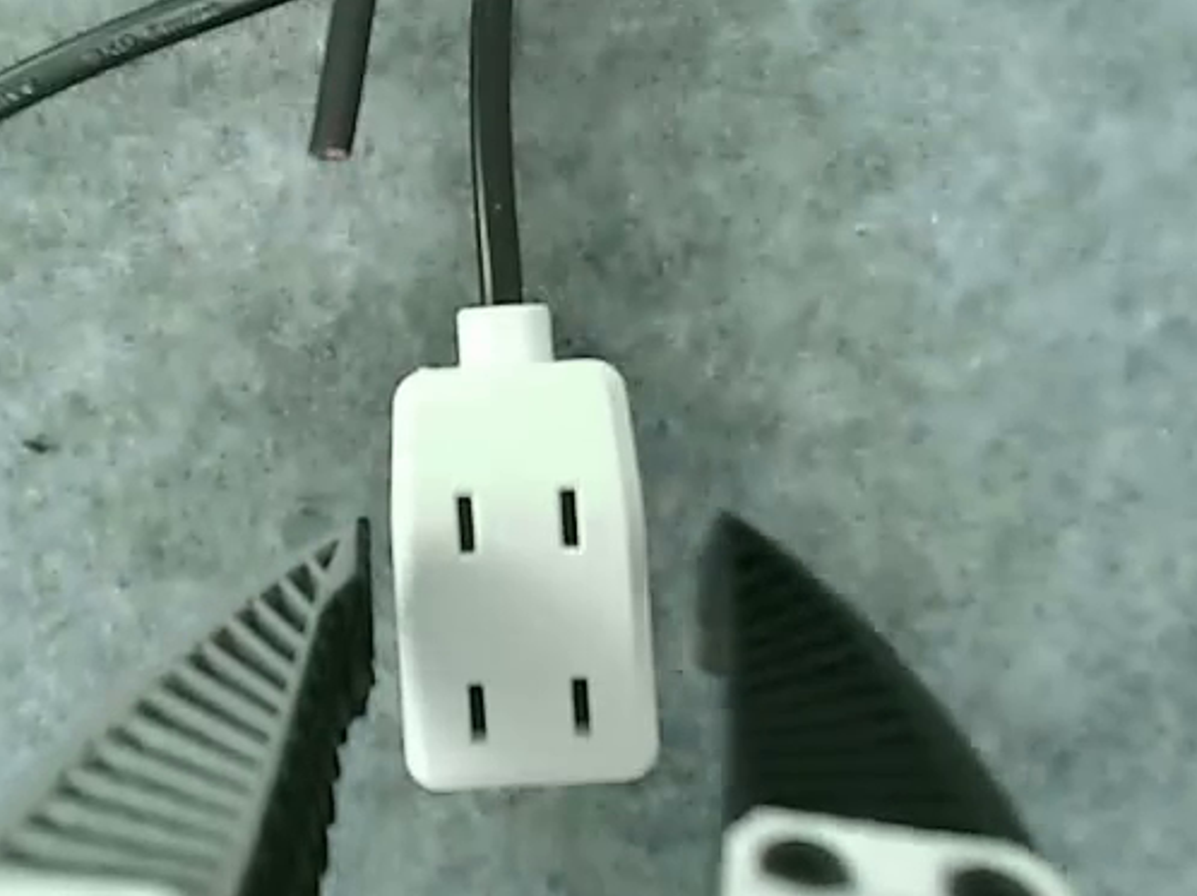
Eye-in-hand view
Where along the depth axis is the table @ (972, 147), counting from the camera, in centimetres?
approximately 15.2 centimetres

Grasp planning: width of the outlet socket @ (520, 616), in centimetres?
approximately 3.0 centimetres

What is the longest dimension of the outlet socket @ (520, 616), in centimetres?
approximately 5.7 centimetres

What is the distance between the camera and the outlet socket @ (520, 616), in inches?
approximately 5.0 inches

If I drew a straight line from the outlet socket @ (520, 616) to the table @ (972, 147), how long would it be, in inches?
approximately 3.6 inches

